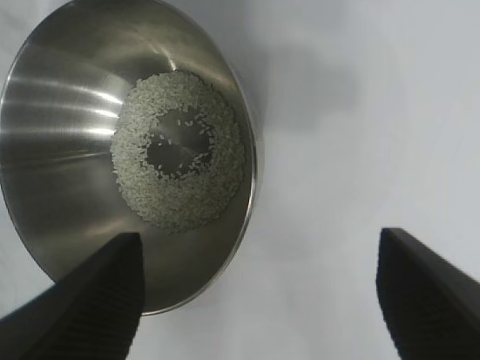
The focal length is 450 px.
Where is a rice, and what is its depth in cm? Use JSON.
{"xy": [182, 200], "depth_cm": 37.1}
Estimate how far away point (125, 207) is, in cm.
37.1
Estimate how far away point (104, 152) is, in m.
0.375
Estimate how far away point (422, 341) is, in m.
0.095
